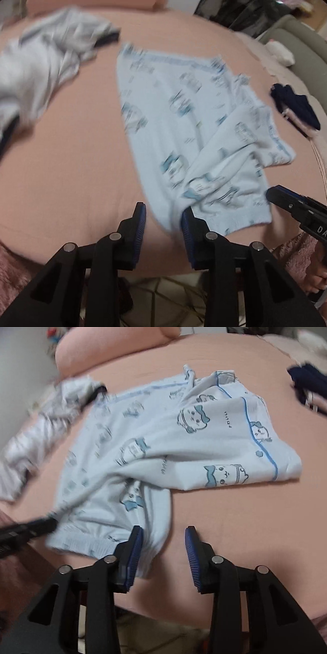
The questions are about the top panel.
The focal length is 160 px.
What's the z-distance of pixel 244,213 from the camera in centimetres? No need to be exact.
16 cm
What's the z-distance of the pink bed sheet near 63,150 from the camera in centimetres? No need to be exact.
14 cm
What's the z-distance of pixel 154,218 from the camera in centimetres? No need to be exact.
14 cm
